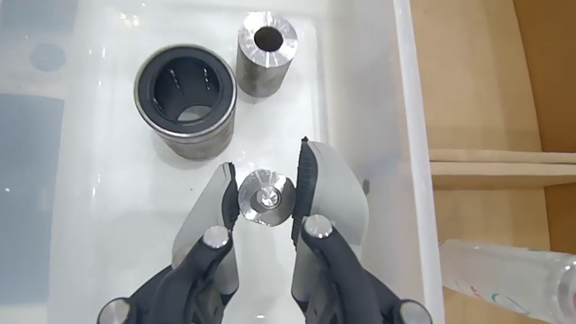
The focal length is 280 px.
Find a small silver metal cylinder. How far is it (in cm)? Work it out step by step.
Position in the image: (267, 38)
Endpoints: (238, 43), (289, 66)
Span in pixels = sqrt((289 - 238)^2 + (66 - 43)^2) = 56 px
Actual span: about 3.4 cm
Depth = focal length * actual span / span in pixels = 280 * 3.4 / 56 = 17.0 cm
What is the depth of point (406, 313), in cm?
6.8
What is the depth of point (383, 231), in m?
0.147
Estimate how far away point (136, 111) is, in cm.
20.2
